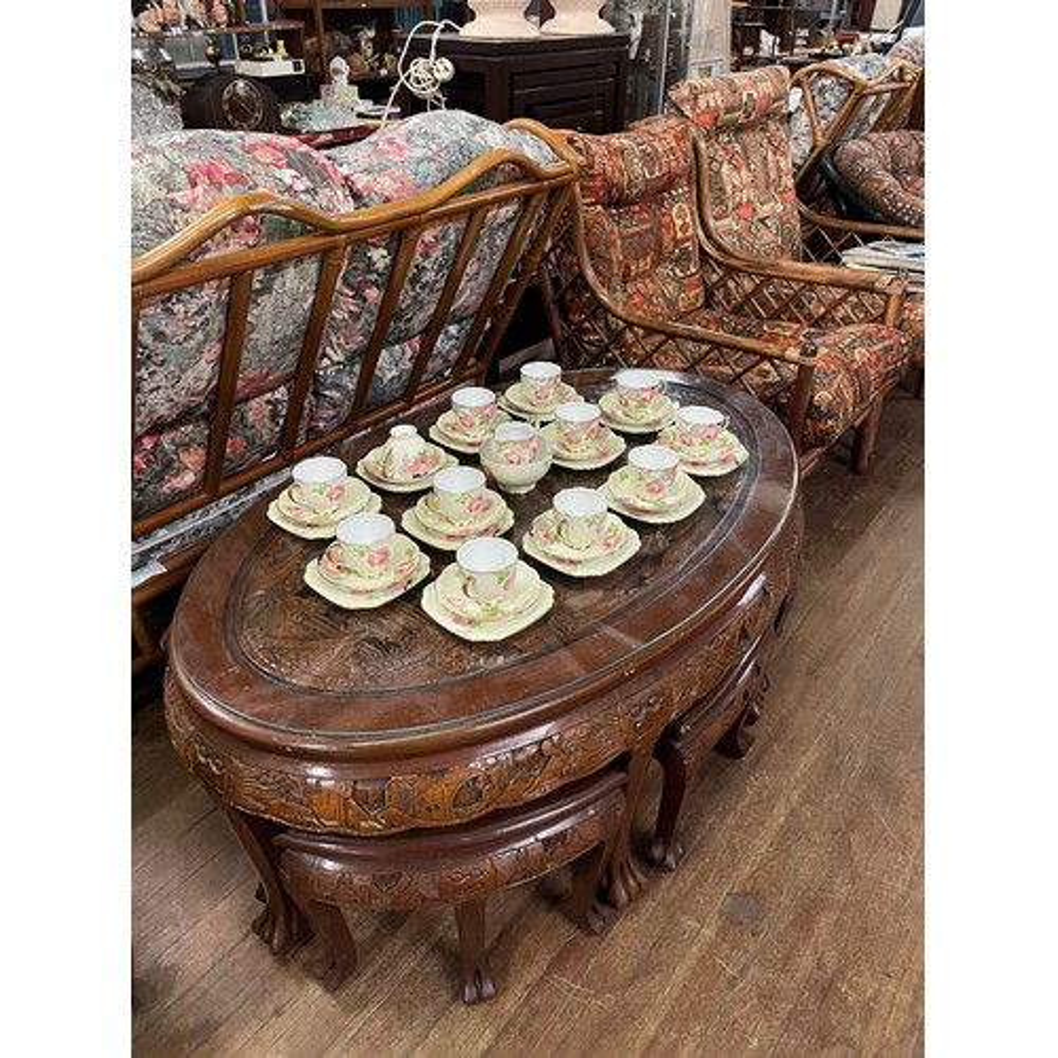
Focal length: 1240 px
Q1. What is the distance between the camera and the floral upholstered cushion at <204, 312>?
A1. Roughly 1.685 m from the viewpoint.

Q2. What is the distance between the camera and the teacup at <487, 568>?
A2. Roughly 1.523 m from the viewpoint.

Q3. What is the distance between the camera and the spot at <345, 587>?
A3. Roughly 1.581 m from the viewpoint.

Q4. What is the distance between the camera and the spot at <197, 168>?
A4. Roughly 1.655 m from the viewpoint.

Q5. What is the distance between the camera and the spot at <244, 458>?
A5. Roughly 1.989 m from the viewpoint.

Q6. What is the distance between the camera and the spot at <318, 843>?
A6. Roughly 1.478 m from the viewpoint.

